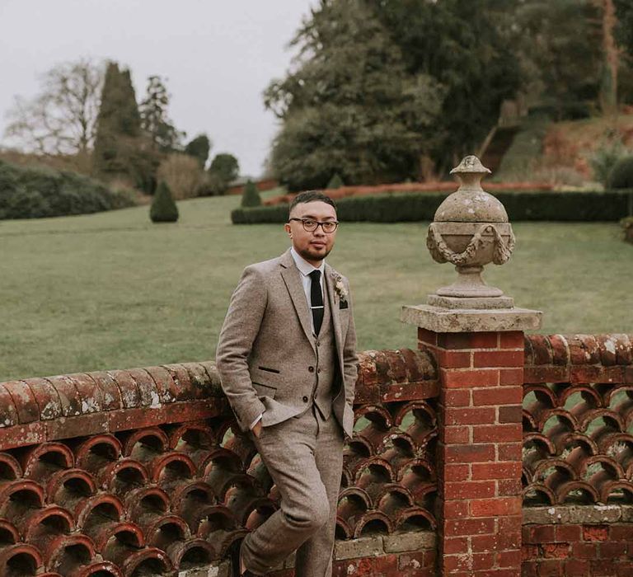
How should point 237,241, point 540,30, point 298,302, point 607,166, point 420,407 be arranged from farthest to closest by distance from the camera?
point 540,30, point 607,166, point 237,241, point 420,407, point 298,302

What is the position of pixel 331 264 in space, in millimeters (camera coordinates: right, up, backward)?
(347, 554, -17781)

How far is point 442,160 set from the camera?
140 ft

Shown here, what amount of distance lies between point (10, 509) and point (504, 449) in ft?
7.38

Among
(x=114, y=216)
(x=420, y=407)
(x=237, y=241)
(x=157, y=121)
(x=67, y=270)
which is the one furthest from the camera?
(x=157, y=121)

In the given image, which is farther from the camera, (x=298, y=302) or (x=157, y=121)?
(x=157, y=121)

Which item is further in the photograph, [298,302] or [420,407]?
[420,407]

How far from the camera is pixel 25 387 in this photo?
2.88 meters

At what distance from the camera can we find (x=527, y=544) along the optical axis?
13.4 ft

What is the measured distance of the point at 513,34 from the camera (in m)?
47.7

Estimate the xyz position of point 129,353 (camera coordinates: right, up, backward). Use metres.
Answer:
(-2.28, -0.79, -9.53)

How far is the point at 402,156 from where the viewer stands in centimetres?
3953

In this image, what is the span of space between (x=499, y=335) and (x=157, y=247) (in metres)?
18.4

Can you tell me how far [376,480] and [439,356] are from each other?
2.36 ft

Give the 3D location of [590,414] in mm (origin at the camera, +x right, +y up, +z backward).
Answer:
(1419, -651, -4043)

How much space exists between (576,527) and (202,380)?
2.17 m

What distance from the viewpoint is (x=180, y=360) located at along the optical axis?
9.04 m

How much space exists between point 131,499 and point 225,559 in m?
0.57

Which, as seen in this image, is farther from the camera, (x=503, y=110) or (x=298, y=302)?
(x=503, y=110)

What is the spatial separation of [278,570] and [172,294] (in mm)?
10709

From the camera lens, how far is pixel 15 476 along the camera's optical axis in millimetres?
2875

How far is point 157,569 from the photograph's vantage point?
335cm

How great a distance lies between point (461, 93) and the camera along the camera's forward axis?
42.4m
